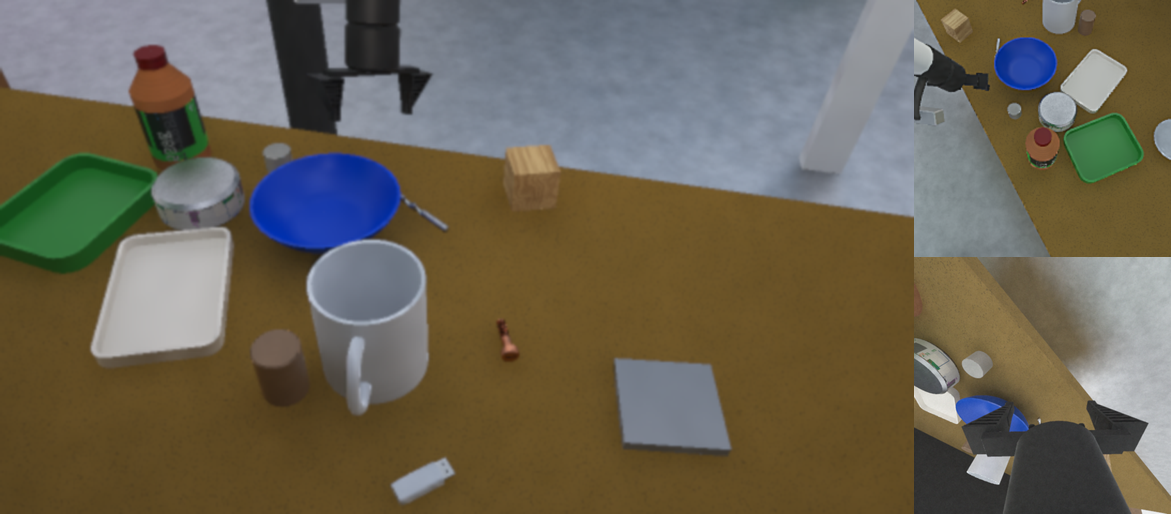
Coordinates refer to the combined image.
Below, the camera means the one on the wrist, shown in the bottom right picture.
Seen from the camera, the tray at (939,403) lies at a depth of 29 centimeters.
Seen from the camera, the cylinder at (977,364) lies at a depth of 15 centimeters.
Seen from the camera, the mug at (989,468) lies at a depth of 28 centimeters.
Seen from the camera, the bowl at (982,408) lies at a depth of 25 centimeters.
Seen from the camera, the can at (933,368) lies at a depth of 16 centimeters.
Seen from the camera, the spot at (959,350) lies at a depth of 17 centimeters.
